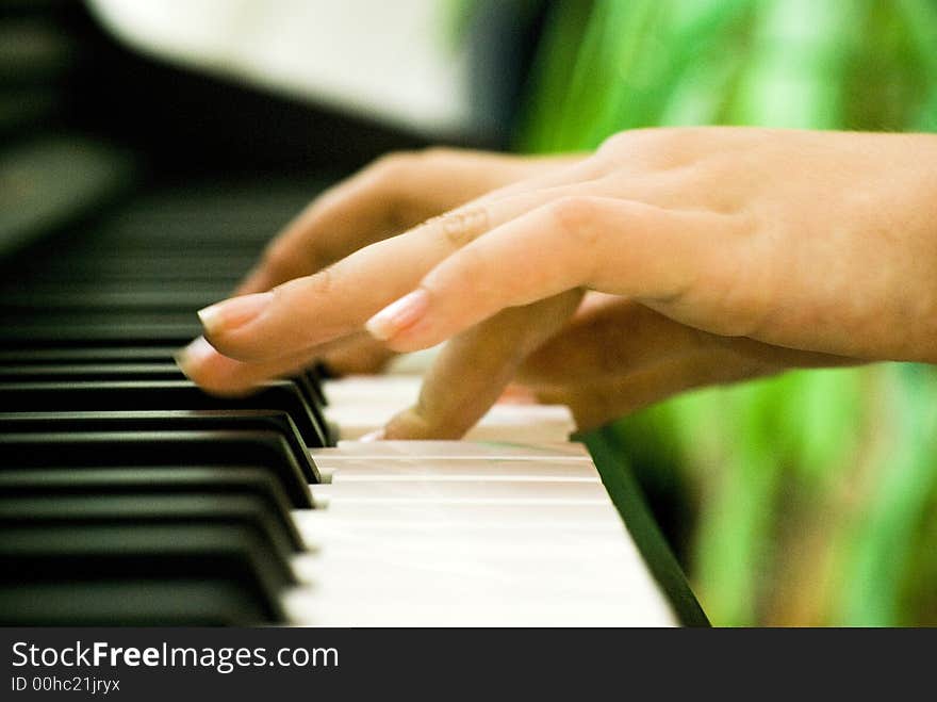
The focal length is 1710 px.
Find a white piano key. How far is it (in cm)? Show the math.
Location: (477, 582)
Edge pixels: (295, 588), (653, 585)
Span in pixels = √((653 − 295)² + (588 − 585)²) = 358 px
Actual span ≈ 4.9 cm
Depth = focal length × actual span / span in pixels = 1710 × 4.9 / 358 = 23.4 cm
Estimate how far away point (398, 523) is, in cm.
25.5
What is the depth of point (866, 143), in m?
0.311
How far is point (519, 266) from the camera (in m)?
0.266
